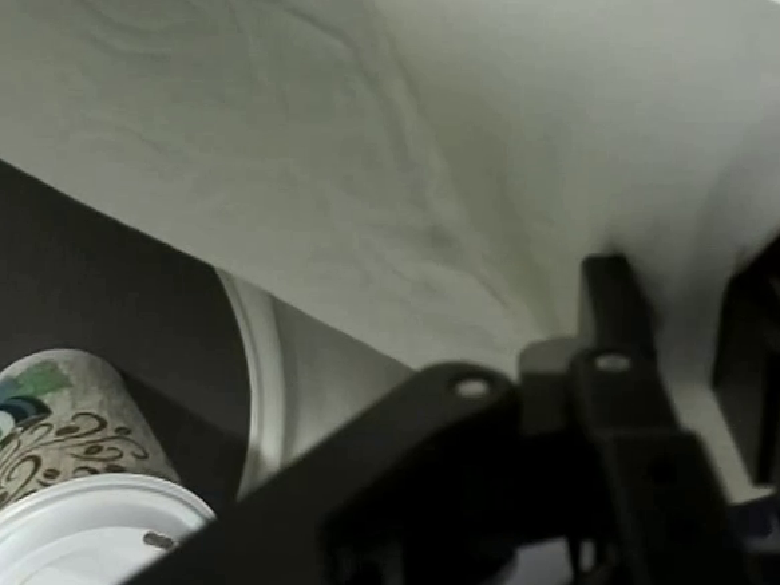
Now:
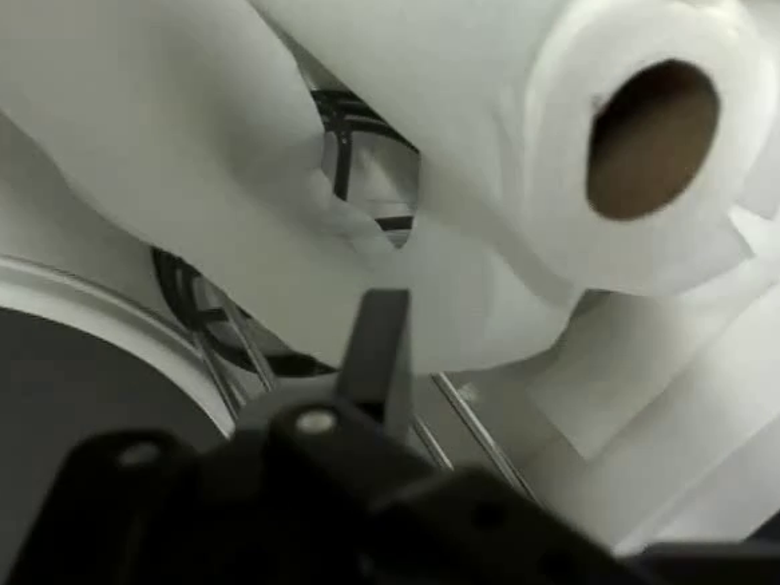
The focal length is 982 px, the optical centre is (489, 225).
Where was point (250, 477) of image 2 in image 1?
on the gripper
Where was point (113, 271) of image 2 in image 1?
out of view
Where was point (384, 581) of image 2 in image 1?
on the gripper
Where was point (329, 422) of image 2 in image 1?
on the gripper
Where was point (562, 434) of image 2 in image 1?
hidden
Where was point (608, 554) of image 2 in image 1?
on the gripper
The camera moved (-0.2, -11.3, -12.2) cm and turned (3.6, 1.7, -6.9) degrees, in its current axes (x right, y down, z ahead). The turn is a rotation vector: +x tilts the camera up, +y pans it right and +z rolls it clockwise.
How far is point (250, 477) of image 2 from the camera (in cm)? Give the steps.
In image 1: it moves with the camera, so can't triangulate
Depth ≈ 11.2 cm
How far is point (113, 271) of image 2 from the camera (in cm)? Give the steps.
In image 1: out of view, so can't triangulate
Depth ≈ 49.1 cm
